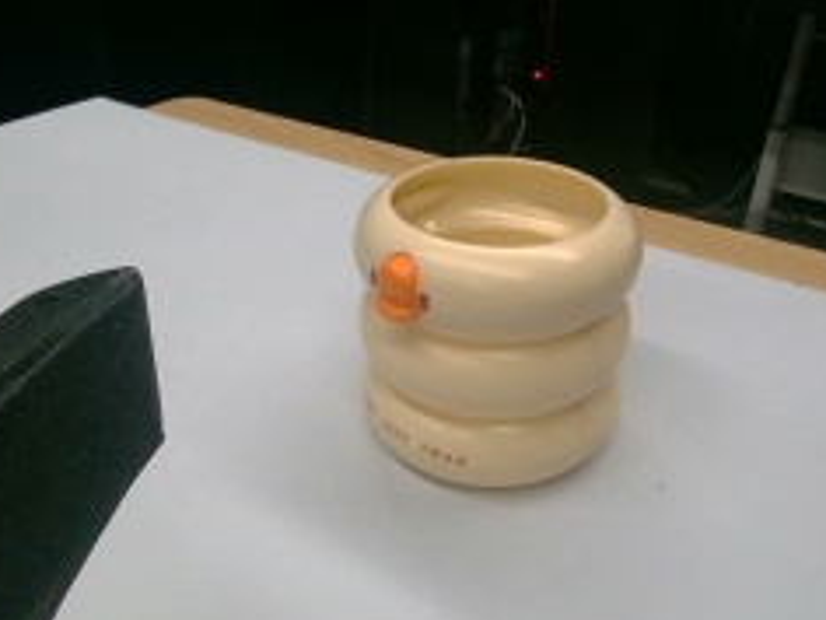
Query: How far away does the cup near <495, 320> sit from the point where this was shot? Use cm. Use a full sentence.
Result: Along the camera's viewing axis, the cup near <495, 320> is 23.9 cm out.
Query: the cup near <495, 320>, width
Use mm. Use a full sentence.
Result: Width-wise, the cup near <495, 320> comes in at 94 mm.
